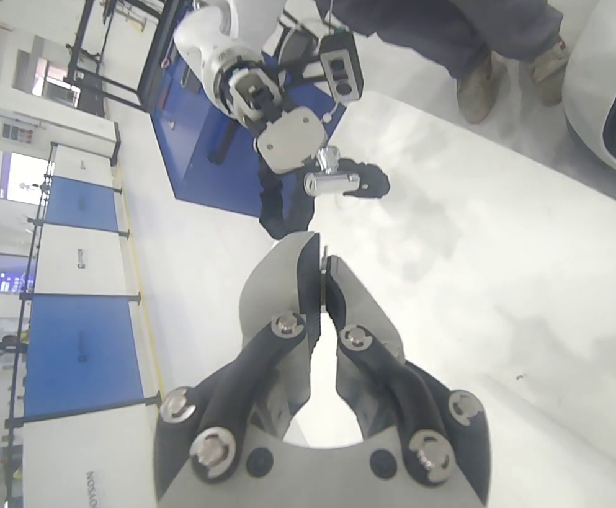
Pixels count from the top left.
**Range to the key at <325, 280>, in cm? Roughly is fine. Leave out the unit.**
12

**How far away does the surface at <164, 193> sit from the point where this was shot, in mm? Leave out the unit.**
3742

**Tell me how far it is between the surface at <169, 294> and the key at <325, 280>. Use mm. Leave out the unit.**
3471

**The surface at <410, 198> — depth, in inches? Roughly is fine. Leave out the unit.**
18

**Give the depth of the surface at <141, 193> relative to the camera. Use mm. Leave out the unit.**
4603

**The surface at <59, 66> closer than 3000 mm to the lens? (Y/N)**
N

